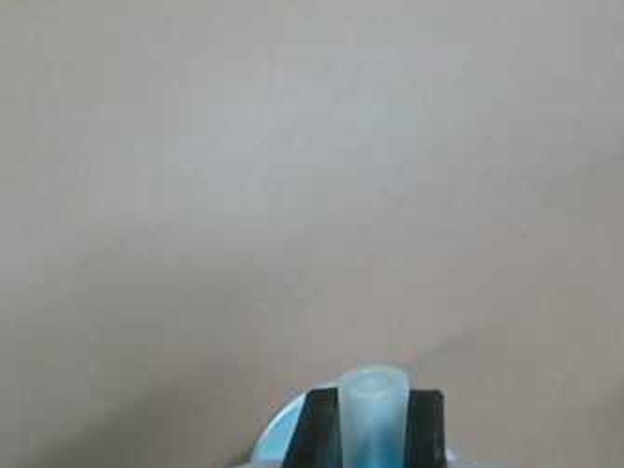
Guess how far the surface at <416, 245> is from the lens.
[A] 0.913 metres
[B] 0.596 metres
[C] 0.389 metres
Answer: C
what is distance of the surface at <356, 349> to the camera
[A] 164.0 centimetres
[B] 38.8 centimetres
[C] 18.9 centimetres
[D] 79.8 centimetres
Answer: B
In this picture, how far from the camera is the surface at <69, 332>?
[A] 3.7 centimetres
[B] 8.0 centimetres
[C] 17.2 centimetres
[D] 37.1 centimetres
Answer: D
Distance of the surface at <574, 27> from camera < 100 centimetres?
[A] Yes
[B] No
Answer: A
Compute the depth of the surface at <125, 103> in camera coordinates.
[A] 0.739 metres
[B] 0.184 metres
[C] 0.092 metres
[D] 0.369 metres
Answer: D
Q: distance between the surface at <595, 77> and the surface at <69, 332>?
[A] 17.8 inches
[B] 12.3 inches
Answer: B
